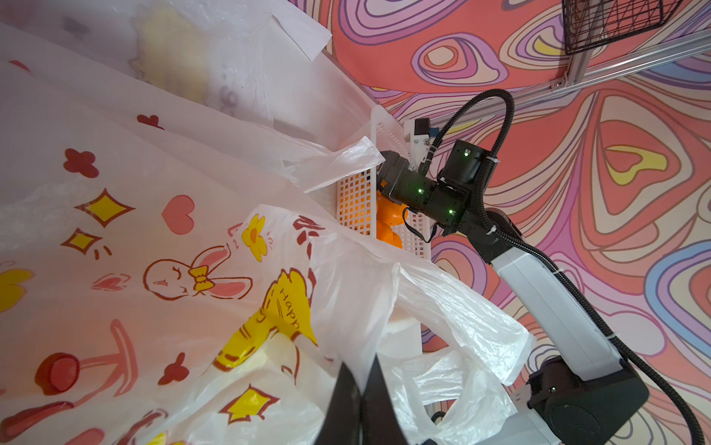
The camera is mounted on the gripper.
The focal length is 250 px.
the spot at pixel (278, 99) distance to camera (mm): 372
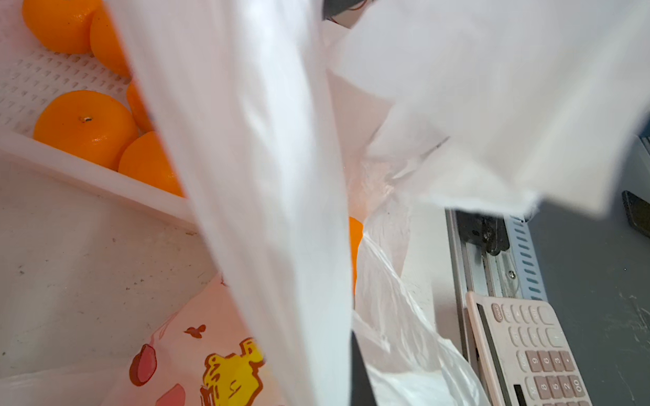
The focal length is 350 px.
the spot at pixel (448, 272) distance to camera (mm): 419
